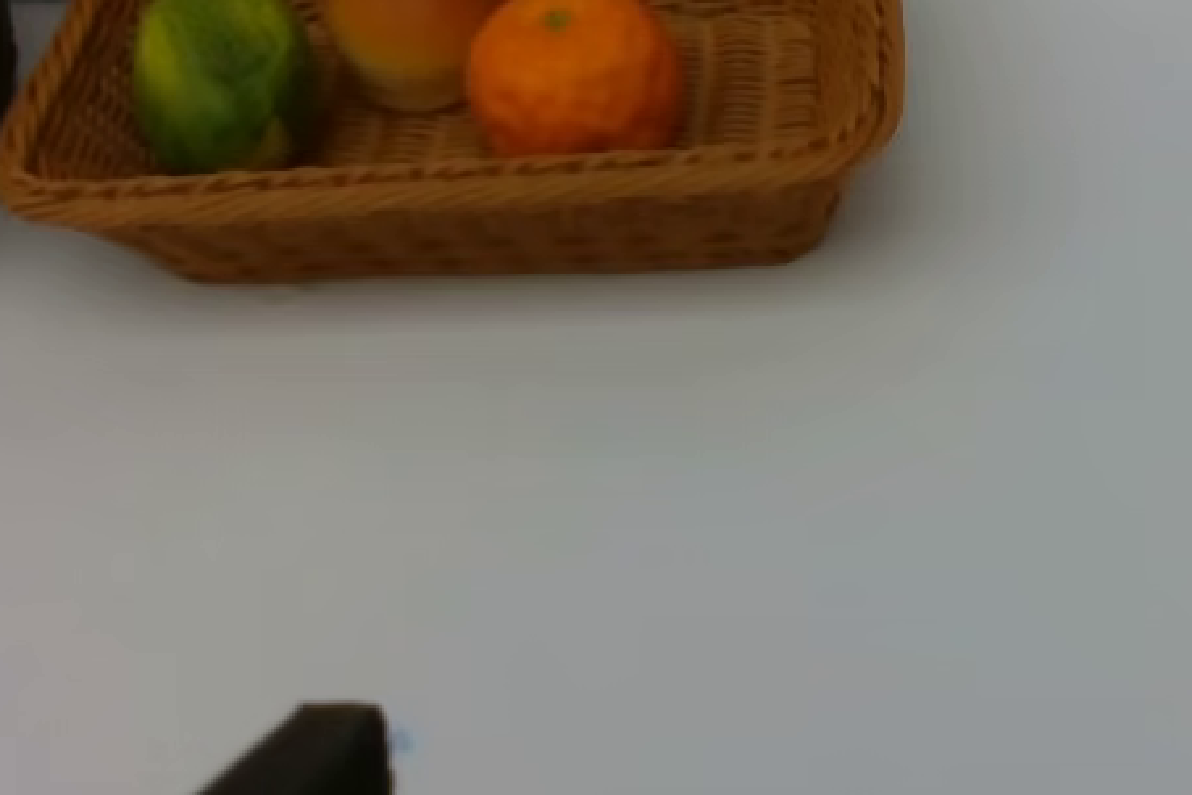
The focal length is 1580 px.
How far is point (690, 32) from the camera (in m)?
0.638
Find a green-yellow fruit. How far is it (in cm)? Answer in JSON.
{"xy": [224, 67], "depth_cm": 54.0}
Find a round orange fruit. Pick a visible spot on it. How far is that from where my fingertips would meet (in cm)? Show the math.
Where the fingertips would meet: at (866, 777), depth ≈ 12.0 cm
Round orange fruit: at (577, 69), depth ≈ 53.5 cm
Ahead = object depth - fingertip depth = 53.5 - 12.0 = 41.5 cm
Right of the fingertips ≈ -8.1 cm
Down from the fingertips ≈ -13.2 cm
Distance = √(ahead² + right² + down²) = √(41.5² + (-8.1)² + (-13.2)²) = 44.3 cm
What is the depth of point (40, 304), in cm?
56.8
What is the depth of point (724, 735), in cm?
42.5
